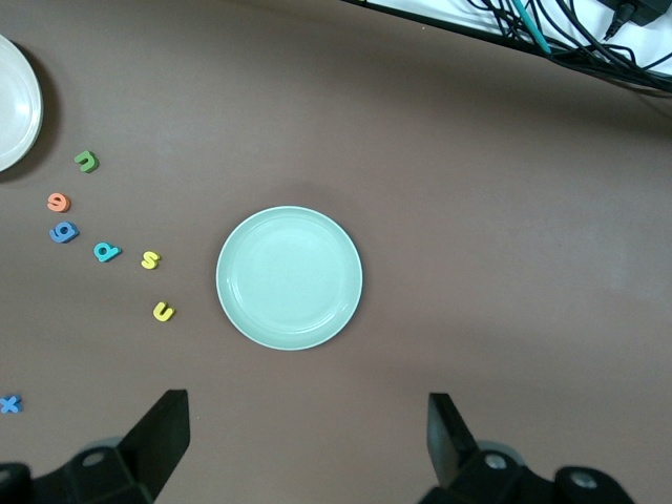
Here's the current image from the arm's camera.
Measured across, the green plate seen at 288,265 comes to 20 cm.
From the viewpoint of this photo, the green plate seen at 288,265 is 57 cm away.
